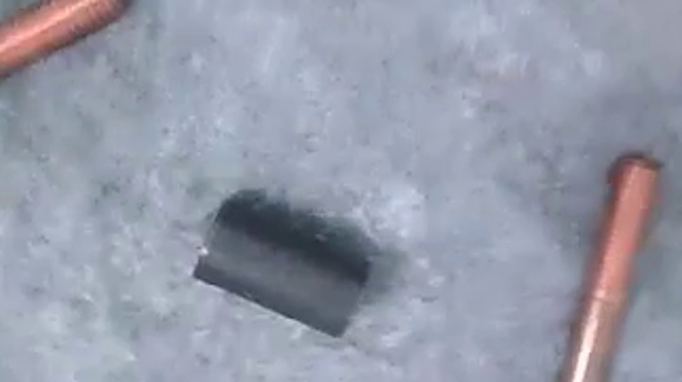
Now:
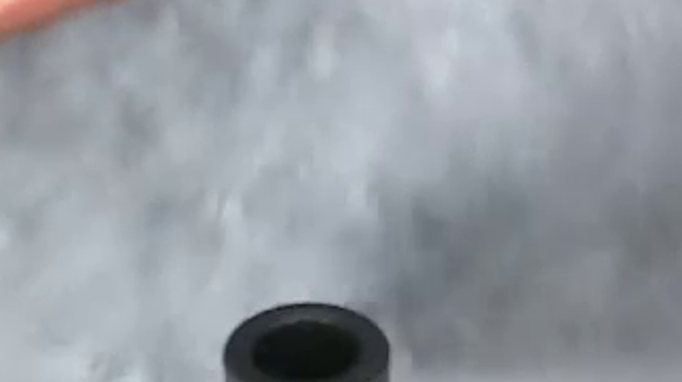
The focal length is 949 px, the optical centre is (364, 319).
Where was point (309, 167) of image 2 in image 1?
[197, 147]
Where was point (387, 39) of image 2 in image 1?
[233, 56]
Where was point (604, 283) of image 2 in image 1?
[402, 211]
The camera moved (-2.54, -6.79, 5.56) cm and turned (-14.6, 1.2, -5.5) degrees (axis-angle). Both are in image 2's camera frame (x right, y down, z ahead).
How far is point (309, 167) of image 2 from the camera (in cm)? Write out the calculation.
Same point in image 1: (197, 147)
Lens distortion: small
With the camera's turn undone = (197, 147) rotated by (14.6, -1.2, 5.5) degrees = (192, -140)
Shift in y = -140 − 167 = -307 px
Pixels from centre = -140 − 319 = -459 px
Depth = (focal length × move down − pixels from centre × move ahead) / shift = (949 × (-6.79) − (-459) × 5.56) / (-307) = (-6443.71 − (-2552.04)) / (-307) = -3891.67 / (-307) = 12.7 cm
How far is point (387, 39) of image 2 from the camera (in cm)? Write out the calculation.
Same point in image 1: (233, 56)
Lens distortion: small
With the camera's turn undone = (233, 56) rotated by (14.6, -1.2, 5.5) degrees = (238, -246)
Shift in y = -246 − 39 = -285 px
Pixels from centre = -246 − 319 = -565 px
Depth = (focal length × move down − pixels from centre × move ahead) / shift = (949 × (-6.79) − (-565) × 5.56) / (-285) = (-6443.71 − (-3141.4)) / (-285) = -3302.31 / (-285) = 11.6 cm
